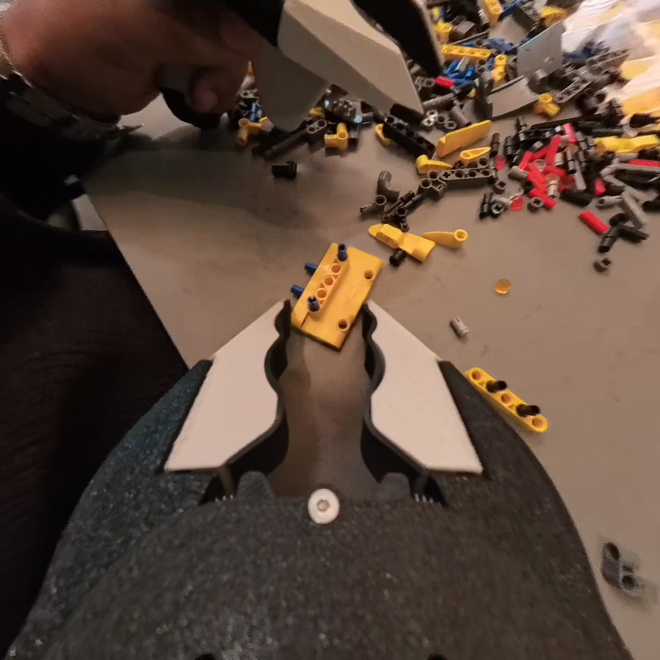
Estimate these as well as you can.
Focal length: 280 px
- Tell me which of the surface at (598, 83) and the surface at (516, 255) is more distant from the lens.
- the surface at (598, 83)
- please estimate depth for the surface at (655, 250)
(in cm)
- 15.6 cm
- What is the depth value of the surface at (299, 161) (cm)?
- 19.0 cm
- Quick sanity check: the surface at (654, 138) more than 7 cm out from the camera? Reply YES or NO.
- YES
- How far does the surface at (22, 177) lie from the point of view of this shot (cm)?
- 17.5 cm
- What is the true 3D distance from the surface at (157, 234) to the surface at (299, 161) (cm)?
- 10.6 cm
